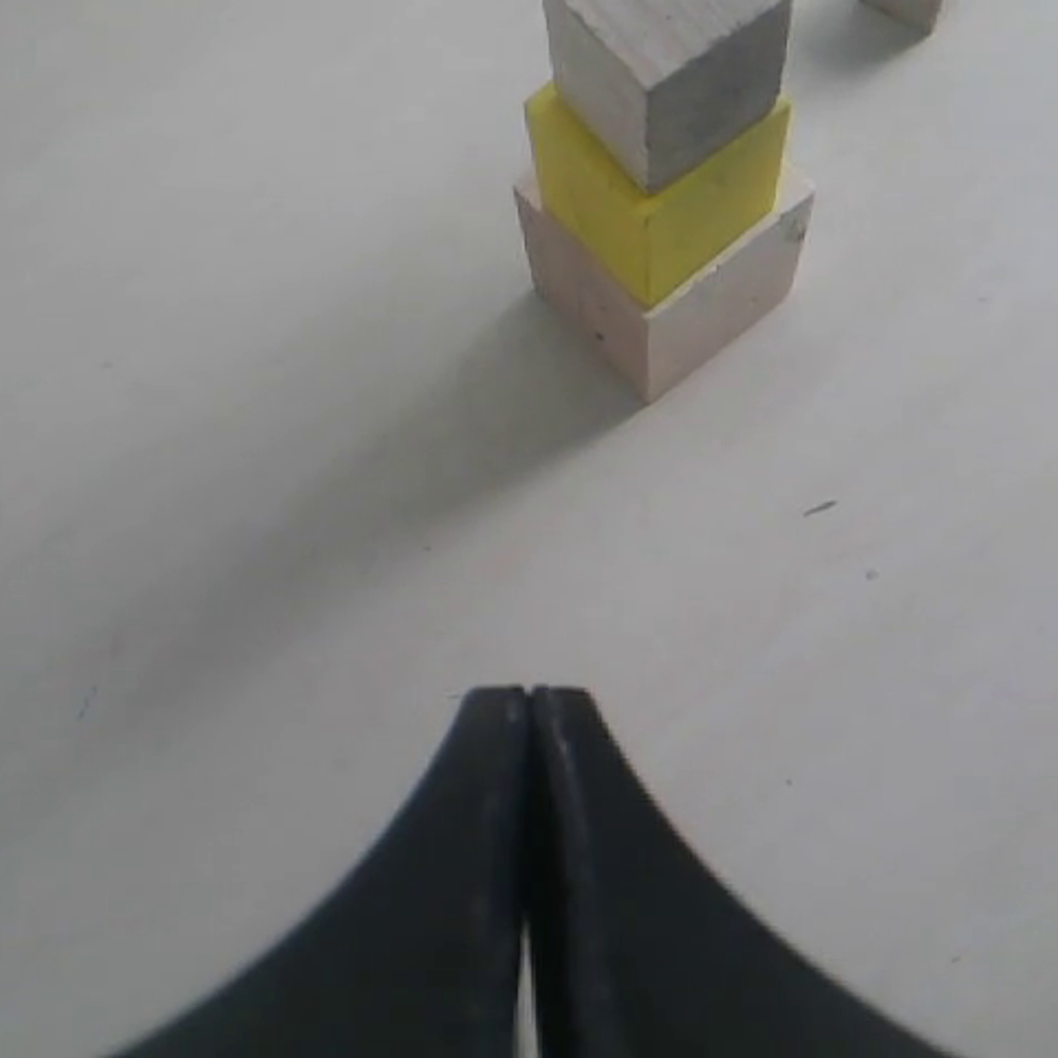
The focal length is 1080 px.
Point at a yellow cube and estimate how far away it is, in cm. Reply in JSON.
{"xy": [651, 241], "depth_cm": 34.2}
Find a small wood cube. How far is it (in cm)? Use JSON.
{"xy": [660, 342], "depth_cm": 41.0}
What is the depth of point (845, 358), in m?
0.453
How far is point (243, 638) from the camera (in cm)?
44.2
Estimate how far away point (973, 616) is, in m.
0.414
